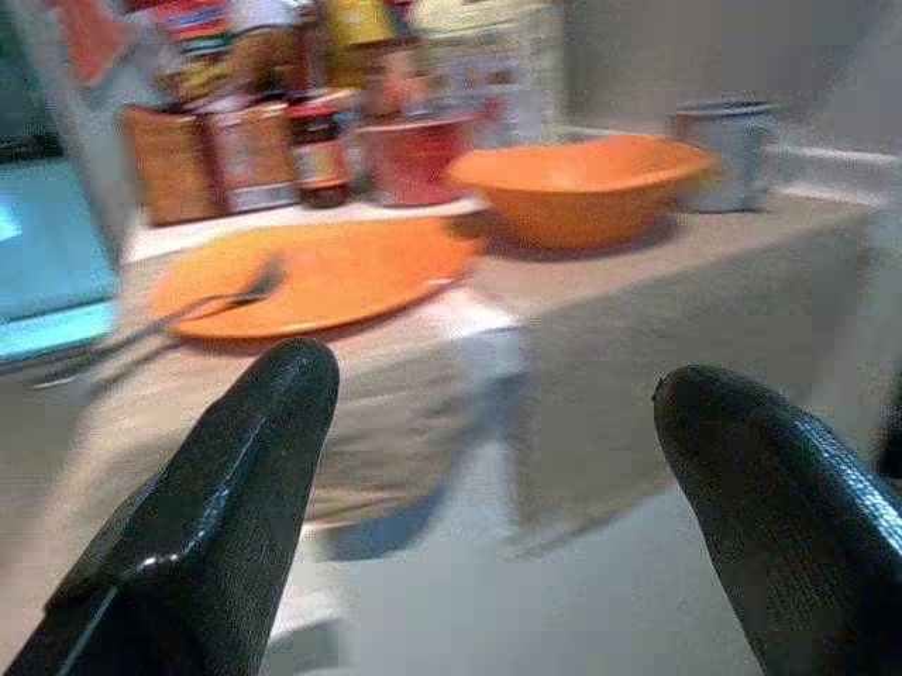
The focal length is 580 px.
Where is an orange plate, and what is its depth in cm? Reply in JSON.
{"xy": [353, 271], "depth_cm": 41.4}
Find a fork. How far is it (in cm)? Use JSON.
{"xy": [271, 275], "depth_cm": 40.5}
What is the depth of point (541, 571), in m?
0.448
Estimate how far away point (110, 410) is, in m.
0.269
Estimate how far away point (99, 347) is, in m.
0.349
